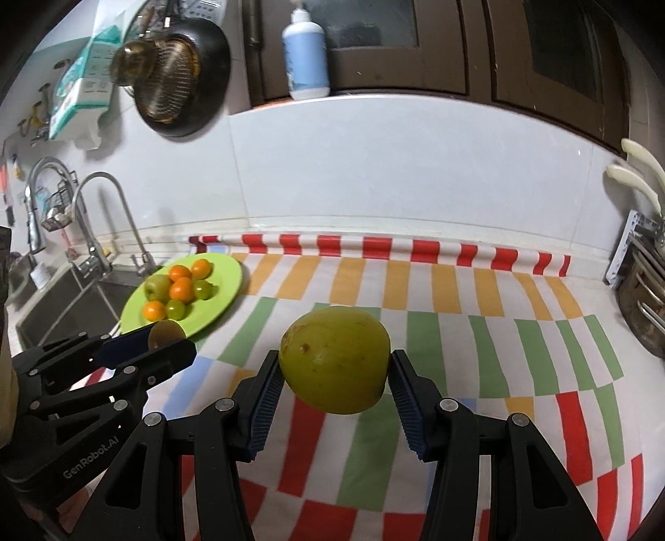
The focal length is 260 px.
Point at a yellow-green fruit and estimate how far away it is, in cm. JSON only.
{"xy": [336, 352], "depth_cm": 9.0}
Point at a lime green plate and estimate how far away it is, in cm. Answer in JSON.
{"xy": [227, 273], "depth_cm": 37.8}
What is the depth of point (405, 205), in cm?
35.9
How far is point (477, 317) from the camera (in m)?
0.284
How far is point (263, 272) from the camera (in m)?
0.394
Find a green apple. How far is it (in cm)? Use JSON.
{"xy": [158, 284], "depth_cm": 31.8}
